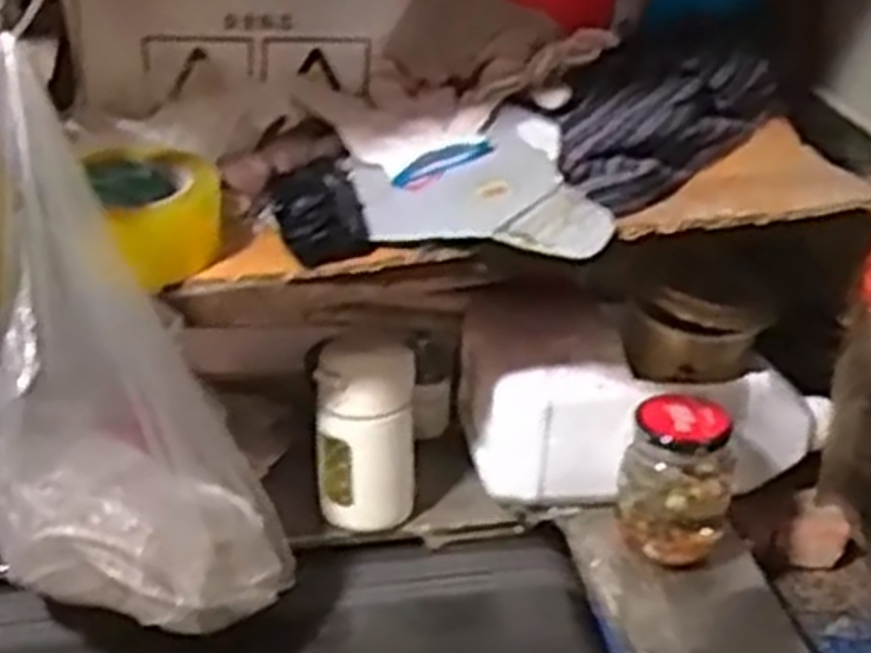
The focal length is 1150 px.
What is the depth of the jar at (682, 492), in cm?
87.8
